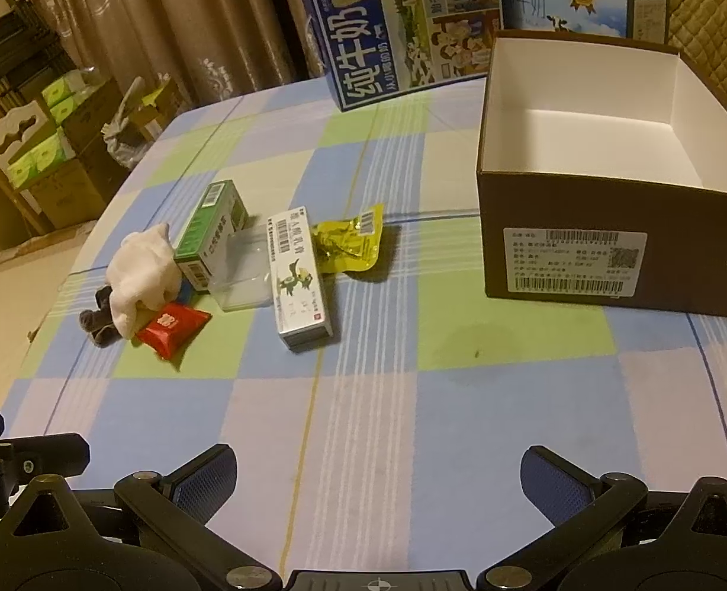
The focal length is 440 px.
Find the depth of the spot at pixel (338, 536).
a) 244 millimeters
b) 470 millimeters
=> a) 244 millimeters
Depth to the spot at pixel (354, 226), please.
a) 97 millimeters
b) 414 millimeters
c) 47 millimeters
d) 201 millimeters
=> b) 414 millimeters
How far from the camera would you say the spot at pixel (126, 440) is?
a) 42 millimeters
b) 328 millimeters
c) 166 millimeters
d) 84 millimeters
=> b) 328 millimeters
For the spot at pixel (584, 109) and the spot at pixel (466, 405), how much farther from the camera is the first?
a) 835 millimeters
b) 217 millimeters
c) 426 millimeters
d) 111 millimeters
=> b) 217 millimeters
